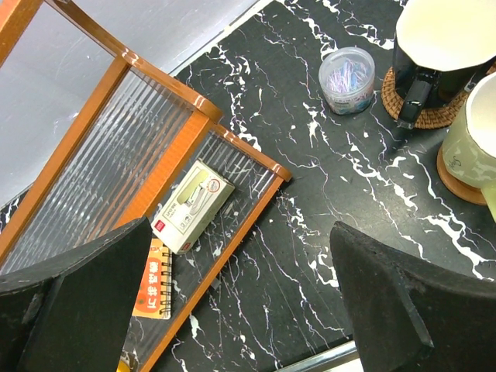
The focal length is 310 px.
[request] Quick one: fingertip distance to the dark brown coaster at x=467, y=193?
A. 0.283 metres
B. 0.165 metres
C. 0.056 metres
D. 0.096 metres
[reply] A.
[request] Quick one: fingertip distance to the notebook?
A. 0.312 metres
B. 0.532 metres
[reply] A.
